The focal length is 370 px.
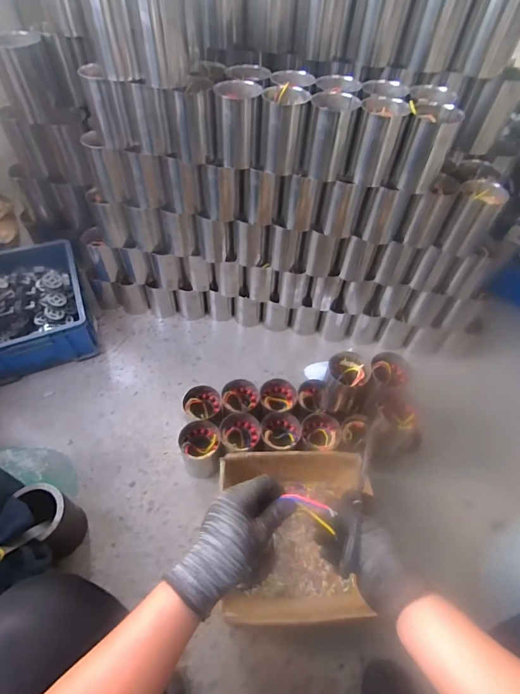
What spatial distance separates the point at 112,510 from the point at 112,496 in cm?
3.0

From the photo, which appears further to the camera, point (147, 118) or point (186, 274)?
point (186, 274)

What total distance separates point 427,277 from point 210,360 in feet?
2.046

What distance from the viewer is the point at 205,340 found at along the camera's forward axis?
1.169 m

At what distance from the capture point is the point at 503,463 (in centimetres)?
96.0

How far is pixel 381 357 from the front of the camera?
84.1cm

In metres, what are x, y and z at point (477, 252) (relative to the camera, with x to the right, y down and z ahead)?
(0.497, -0.216, 0.844)

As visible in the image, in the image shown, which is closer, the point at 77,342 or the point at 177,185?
the point at 177,185

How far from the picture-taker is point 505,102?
33.77 inches

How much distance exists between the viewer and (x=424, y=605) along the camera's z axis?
1.241 ft

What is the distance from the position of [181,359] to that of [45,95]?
2.452ft

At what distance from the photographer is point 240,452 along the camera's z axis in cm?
78.9

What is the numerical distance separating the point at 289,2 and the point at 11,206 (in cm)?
98.3

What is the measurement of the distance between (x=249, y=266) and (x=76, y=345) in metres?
0.509

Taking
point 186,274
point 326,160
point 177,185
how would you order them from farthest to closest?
point 186,274 > point 177,185 > point 326,160

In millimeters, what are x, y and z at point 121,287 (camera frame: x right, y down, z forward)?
(-423, -181, 1130)

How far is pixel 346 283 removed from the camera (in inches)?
39.44

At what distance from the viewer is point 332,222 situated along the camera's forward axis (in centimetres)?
84.2

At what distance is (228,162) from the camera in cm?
77.6

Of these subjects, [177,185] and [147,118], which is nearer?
[147,118]

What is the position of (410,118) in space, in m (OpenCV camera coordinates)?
(0.268, -0.407, 0.658)

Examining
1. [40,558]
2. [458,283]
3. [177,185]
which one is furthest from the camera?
[458,283]

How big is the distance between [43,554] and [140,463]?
28.0 centimetres
